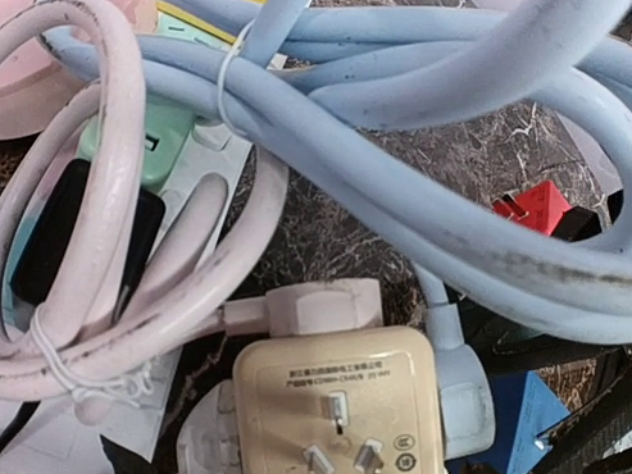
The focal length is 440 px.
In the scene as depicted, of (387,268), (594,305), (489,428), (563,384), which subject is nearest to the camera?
(594,305)

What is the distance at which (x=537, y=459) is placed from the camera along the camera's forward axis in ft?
0.535

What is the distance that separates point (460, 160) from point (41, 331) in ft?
1.053

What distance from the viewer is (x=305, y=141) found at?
0.080 meters

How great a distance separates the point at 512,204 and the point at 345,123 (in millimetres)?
240

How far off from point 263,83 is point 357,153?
0.027m

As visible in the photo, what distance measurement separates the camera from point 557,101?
6.5 cm

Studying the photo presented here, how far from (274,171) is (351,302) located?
49mm

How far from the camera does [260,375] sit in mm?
114

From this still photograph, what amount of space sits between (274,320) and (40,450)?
8.3 cm

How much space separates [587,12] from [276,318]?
110 millimetres

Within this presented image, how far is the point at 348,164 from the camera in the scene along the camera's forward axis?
0.074 m

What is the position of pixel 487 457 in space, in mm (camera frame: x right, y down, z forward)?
(74, 94, 162)

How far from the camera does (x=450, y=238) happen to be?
0.068m

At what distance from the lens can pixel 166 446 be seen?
0.144m

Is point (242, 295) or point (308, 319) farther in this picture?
point (242, 295)

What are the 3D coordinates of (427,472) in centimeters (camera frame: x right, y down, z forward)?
(3.1, 6.4, 10.6)

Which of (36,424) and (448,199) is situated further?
(36,424)

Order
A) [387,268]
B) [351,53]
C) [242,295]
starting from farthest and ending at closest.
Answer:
1. [387,268]
2. [242,295]
3. [351,53]

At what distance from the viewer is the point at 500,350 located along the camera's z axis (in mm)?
166

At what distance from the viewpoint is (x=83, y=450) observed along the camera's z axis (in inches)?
4.19

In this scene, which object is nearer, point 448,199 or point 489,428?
point 448,199

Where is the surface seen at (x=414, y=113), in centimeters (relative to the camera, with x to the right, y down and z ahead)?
(1.6, -2.0, 6.9)
